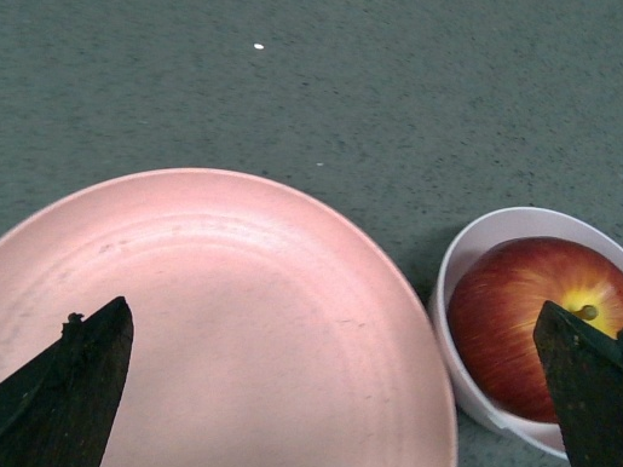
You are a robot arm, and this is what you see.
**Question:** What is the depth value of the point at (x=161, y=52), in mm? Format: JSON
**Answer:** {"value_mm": 320}

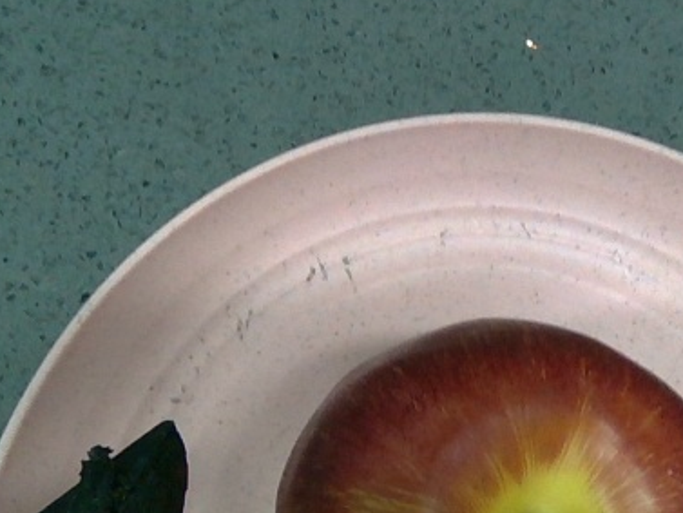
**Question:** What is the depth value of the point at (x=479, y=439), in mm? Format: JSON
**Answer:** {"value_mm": 100}

